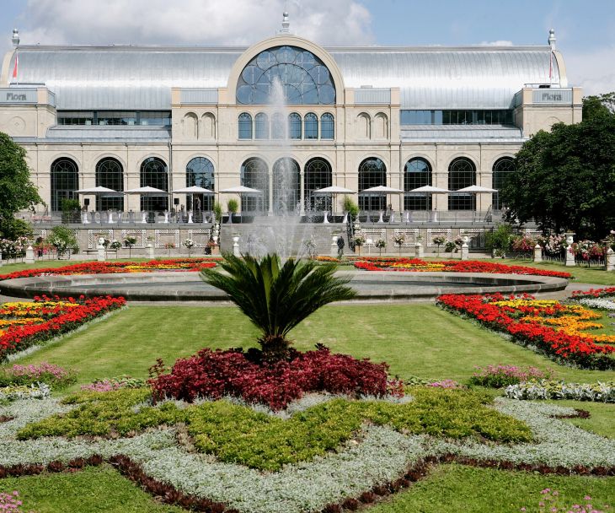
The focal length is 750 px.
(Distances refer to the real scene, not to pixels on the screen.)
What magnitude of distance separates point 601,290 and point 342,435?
1633 centimetres

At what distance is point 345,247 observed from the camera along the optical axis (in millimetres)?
49969

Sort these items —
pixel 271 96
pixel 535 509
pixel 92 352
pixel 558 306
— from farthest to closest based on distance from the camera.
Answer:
1. pixel 271 96
2. pixel 558 306
3. pixel 92 352
4. pixel 535 509

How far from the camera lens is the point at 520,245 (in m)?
43.8

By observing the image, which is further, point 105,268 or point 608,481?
point 105,268

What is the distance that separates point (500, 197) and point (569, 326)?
1959 inches

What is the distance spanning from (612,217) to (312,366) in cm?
3479

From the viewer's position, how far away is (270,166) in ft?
209

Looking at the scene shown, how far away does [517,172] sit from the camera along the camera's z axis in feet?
164

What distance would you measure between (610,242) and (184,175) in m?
39.7

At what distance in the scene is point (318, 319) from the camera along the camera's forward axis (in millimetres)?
17547

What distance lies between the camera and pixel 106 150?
2544 inches

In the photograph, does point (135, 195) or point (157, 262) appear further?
point (135, 195)

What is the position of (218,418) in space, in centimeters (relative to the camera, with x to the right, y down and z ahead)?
(-103, 187, 865)

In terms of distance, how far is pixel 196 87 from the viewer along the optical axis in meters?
68.4

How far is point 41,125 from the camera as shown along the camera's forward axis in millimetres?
66688

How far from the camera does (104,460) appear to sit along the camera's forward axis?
7754mm

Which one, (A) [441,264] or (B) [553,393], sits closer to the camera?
(B) [553,393]

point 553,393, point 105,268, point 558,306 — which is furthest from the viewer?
point 105,268

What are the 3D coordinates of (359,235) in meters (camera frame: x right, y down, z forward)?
(3.34, -1.33, 48.28)

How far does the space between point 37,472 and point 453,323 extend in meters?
11.3

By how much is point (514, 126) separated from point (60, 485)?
222ft

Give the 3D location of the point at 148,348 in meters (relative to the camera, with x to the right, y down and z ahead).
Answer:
(-3.01, 1.73, 14.19)
